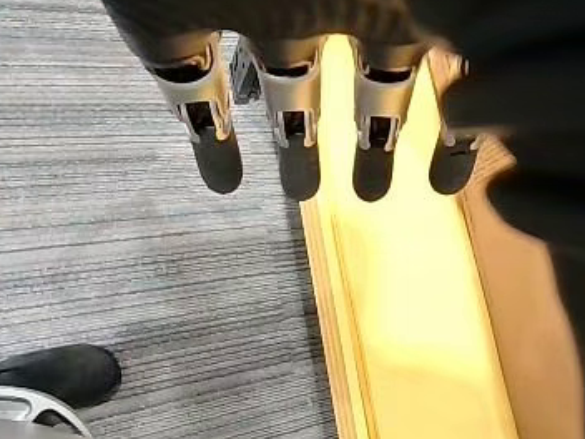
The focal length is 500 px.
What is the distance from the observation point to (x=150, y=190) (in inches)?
24.15

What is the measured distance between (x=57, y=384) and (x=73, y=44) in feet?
1.28

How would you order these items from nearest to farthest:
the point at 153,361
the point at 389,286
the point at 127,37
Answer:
1. the point at 127,37
2. the point at 389,286
3. the point at 153,361

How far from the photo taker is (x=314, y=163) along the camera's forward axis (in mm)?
173

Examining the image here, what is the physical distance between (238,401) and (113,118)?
0.36m

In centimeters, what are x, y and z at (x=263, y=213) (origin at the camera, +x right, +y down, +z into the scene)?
(-3.6, -0.7, 64.6)

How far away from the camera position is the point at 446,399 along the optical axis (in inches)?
17.24

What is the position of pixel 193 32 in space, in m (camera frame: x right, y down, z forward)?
(-0.016, -0.031, 0.088)

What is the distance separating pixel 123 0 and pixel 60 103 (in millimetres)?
590

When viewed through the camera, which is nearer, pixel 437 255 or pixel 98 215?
pixel 437 255

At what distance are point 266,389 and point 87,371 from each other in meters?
0.20

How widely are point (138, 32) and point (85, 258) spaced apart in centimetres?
53.1

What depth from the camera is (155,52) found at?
9.6 centimetres

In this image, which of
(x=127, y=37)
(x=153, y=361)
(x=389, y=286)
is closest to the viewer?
(x=127, y=37)

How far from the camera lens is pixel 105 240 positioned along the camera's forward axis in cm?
58.4

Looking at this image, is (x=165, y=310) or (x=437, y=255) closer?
(x=437, y=255)

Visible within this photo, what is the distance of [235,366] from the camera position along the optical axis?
0.59 metres

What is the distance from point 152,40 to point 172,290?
0.53 meters

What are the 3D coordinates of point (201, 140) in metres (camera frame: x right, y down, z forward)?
(-0.024, -0.021, 0.143)

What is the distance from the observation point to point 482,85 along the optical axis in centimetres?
5.9

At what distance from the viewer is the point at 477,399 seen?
1.463 feet

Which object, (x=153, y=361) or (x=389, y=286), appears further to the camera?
(x=153, y=361)

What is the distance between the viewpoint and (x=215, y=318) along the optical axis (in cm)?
59.5
